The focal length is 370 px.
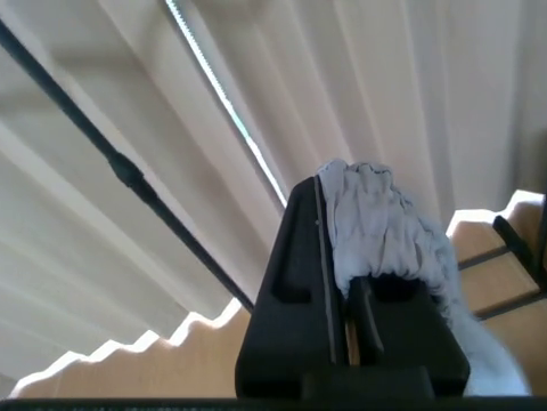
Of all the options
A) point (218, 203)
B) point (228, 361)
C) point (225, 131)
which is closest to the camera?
point (225, 131)

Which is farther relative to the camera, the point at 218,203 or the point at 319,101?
the point at 218,203

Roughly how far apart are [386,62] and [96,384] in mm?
1411

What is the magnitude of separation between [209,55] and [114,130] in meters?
0.245

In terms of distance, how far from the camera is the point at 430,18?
0.703 metres

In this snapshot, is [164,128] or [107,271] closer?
[164,128]

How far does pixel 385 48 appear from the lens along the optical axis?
73.2cm

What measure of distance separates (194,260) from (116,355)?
59.3 centimetres

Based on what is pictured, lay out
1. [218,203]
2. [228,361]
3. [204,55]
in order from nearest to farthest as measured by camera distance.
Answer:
[204,55]
[218,203]
[228,361]

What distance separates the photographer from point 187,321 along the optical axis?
135.2 cm

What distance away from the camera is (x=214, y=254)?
105.8 centimetres

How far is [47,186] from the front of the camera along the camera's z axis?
868mm

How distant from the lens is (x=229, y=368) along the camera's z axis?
1.194 metres

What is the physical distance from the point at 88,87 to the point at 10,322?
91.7 cm

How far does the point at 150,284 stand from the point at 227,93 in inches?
28.05

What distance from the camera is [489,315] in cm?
98.0

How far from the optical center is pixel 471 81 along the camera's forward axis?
0.819 metres

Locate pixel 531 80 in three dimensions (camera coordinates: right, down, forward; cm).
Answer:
(60.0, -29.1, 82.1)

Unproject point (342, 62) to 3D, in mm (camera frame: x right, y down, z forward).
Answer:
(141, -294, 753)

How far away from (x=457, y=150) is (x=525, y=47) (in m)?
0.286

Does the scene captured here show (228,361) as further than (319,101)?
Yes

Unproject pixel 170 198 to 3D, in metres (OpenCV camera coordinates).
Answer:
(-0.243, -0.018, 0.902)

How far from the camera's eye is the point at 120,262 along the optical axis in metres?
1.097
